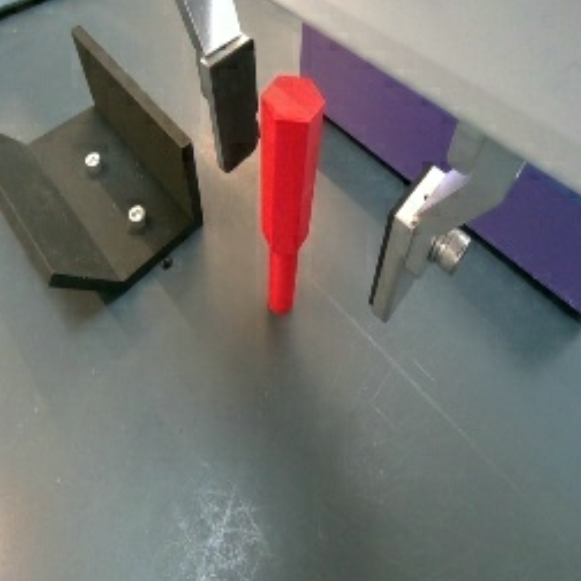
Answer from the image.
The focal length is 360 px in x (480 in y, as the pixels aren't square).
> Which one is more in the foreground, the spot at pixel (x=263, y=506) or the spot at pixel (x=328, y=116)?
the spot at pixel (x=263, y=506)
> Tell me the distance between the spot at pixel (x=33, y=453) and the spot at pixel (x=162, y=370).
63 mm
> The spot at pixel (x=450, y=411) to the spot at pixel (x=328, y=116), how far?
181 mm
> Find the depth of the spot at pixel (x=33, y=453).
166 mm
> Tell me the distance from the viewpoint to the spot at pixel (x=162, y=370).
187 mm
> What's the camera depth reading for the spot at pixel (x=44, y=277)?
166 mm
